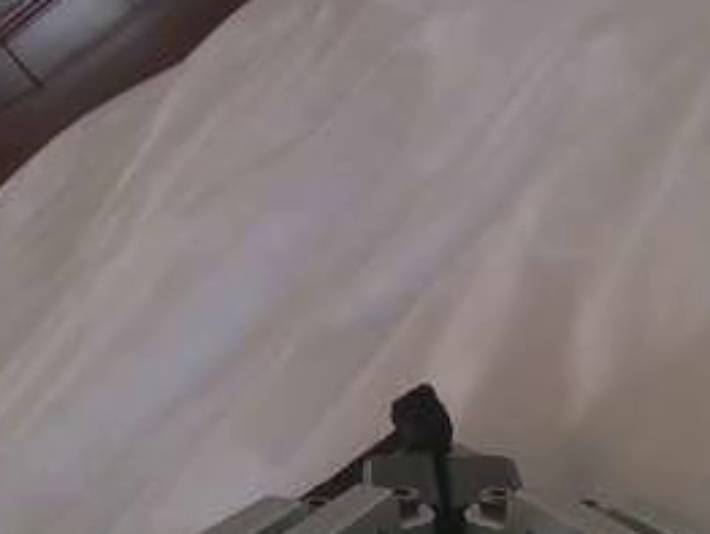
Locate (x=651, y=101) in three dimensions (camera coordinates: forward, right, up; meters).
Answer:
(0.315, 0.089, 0.050)

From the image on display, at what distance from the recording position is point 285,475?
11.82 inches

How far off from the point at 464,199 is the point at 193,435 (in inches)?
4.85

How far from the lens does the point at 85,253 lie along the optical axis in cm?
71.7

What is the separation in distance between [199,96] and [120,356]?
21.43 inches

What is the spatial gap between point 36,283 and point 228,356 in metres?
0.367

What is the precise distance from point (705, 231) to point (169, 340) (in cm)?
25.6

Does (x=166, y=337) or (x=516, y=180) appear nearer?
(x=516, y=180)

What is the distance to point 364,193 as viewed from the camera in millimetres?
446

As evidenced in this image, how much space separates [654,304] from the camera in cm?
23.4

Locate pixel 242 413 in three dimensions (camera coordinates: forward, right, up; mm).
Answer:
(348, -36, -47)

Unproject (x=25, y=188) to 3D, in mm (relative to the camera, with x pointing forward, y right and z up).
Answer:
(1171, -360, 86)

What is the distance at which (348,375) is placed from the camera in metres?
0.323

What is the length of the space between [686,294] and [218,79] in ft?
2.568

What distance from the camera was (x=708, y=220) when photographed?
0.783ft

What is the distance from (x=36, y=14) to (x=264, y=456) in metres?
2.791

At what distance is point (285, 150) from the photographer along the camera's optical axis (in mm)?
550

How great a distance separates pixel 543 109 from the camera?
1.258ft

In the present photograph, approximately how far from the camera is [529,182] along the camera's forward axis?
13.41 inches
